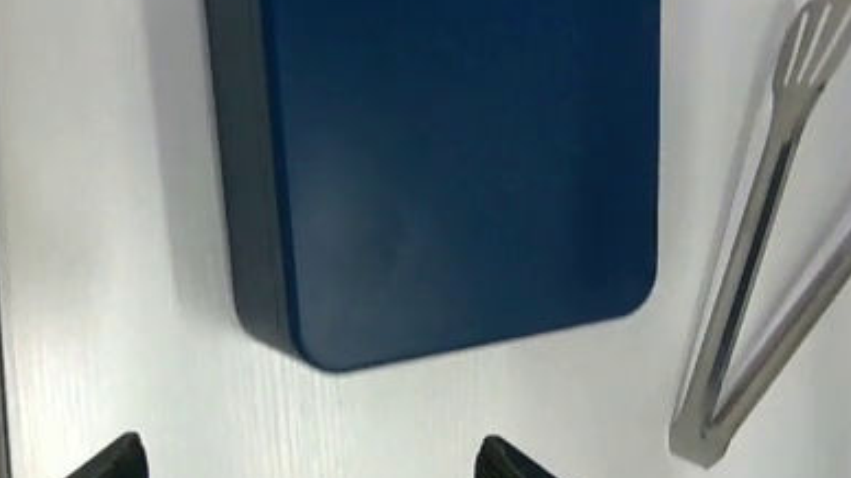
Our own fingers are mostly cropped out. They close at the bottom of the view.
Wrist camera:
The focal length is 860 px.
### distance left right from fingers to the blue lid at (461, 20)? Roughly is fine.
56 mm to the right

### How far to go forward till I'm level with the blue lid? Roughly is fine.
about 225 mm

